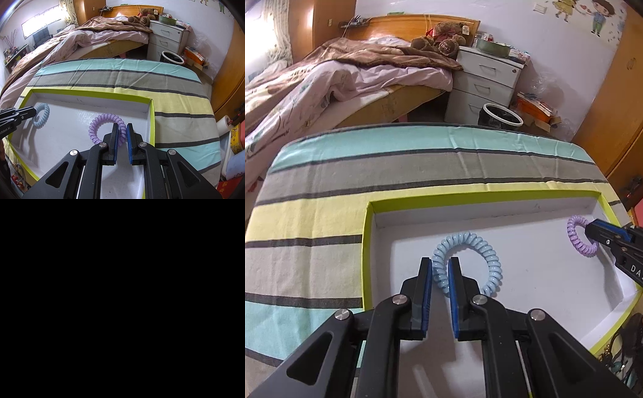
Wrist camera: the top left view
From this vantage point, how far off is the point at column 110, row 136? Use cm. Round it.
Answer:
10 cm.
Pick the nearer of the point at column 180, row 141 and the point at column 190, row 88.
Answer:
The point at column 180, row 141.
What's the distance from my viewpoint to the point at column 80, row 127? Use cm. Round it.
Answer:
13 cm.
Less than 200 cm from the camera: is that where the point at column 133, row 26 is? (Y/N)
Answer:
Y.
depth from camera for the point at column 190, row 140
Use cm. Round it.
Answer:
11 cm.
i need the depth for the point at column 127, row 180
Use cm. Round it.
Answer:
9 cm.
